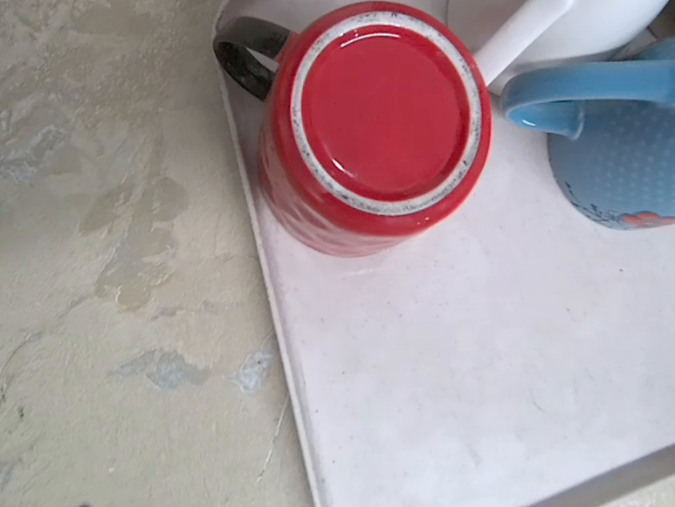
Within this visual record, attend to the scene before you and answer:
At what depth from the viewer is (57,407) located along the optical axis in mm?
270

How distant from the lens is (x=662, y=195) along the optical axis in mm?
239

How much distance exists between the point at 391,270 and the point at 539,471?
4.44 inches

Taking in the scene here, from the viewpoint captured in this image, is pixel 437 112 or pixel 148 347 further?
pixel 148 347

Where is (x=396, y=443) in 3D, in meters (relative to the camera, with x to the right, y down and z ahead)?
(0.027, 0.078, 0.282)

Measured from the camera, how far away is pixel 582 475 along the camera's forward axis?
29.4 centimetres

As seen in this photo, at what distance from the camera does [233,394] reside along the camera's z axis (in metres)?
0.28

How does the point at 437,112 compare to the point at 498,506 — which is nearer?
the point at 437,112

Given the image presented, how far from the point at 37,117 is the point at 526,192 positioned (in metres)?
0.23

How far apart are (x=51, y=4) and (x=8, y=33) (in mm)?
22

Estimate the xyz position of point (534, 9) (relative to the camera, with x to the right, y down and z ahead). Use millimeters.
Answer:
(77, -90, 215)

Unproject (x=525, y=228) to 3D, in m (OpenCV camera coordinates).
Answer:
(0.093, -0.013, 0.288)

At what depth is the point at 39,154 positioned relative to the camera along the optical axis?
26.6cm

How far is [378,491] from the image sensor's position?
0.926 ft

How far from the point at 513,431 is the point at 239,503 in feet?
0.42

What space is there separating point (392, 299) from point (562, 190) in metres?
0.10

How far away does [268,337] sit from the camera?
279 millimetres

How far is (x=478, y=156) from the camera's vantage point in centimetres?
19.8

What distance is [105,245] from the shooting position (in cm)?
27.0

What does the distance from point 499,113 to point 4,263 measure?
0.24 metres

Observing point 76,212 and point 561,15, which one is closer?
point 561,15
